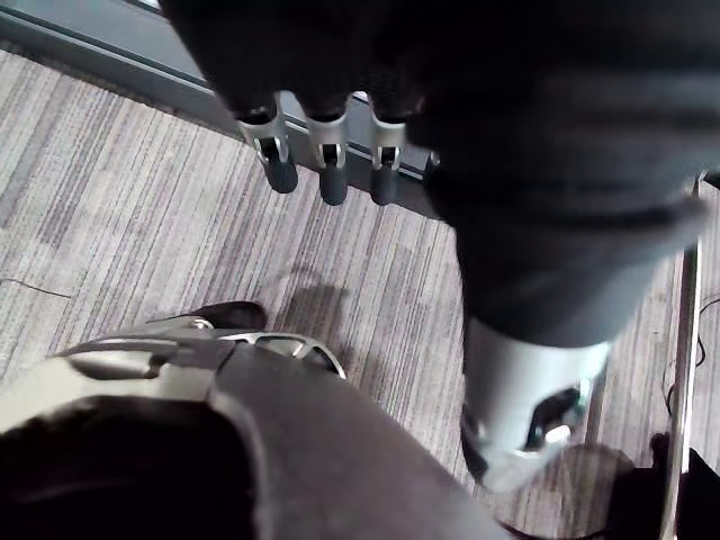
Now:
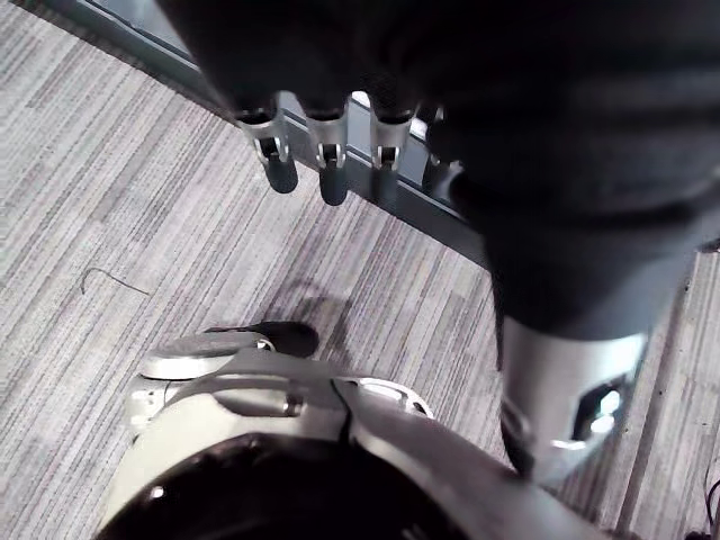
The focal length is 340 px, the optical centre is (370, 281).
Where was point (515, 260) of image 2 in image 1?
on the gripper
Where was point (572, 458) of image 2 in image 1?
moved
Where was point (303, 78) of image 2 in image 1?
on the gripper
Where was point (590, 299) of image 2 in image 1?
on the gripper
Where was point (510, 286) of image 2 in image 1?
on the gripper
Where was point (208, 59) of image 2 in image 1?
on the gripper
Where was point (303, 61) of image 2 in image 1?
on the gripper
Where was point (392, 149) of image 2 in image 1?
on the gripper
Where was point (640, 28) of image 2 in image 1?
on the gripper
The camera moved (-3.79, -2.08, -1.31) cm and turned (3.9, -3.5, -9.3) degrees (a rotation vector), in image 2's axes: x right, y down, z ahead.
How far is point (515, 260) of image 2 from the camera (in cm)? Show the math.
In image 1: it moves with the camera, so can't triangulate
Depth ≈ 5.8 cm
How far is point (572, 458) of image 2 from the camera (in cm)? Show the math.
In image 1: it moved, so can't triangulate
Depth ≈ 7.1 cm
